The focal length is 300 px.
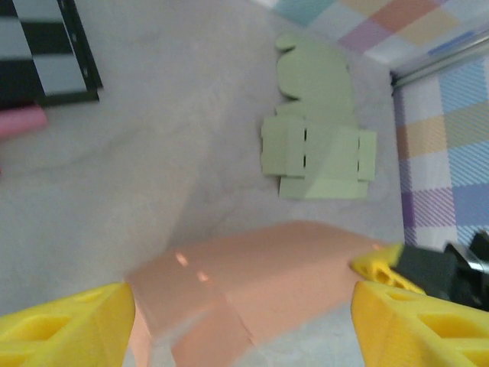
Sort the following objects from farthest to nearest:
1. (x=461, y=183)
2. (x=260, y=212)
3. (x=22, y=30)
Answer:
1. (x=461, y=183)
2. (x=260, y=212)
3. (x=22, y=30)

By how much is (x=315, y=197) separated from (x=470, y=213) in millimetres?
379

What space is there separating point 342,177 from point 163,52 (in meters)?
0.38

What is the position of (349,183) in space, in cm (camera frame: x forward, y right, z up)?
(57.7, 21.1, 0.3)

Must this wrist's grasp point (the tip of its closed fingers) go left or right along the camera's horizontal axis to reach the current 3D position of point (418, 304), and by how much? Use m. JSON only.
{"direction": "right", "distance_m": 0.043}

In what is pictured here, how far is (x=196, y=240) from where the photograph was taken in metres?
0.42

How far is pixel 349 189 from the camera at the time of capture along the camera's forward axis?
1.907ft

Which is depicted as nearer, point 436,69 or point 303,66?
point 303,66

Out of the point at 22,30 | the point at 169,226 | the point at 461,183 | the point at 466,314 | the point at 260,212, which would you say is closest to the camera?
the point at 466,314

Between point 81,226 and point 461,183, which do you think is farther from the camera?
point 461,183

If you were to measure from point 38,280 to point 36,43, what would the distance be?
0.821 feet

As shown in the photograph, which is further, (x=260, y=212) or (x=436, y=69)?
(x=436, y=69)

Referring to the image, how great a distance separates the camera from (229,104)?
0.48m

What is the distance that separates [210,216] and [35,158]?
8.83 inches

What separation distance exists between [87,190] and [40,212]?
0.05m

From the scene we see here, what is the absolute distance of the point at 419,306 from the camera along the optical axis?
2.85 inches

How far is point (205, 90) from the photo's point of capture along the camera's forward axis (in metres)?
0.46

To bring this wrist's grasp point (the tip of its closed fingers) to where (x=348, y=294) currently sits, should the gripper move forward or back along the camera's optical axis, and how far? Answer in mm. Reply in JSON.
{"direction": "forward", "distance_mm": 110}

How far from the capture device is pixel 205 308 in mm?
185

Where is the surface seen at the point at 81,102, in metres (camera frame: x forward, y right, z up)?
(0.357, -0.190, 0.099)

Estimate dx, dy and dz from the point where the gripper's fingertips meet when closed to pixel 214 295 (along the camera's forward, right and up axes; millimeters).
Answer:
(97, -17, -35)

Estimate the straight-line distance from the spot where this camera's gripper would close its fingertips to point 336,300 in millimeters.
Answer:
127

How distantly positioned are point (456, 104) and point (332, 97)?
1.106 ft

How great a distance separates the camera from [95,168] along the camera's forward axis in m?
0.36

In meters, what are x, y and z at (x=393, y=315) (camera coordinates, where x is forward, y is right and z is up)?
(0.070, 0.036, -0.031)

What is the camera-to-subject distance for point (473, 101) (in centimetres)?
65.5

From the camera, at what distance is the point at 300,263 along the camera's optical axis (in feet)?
0.75
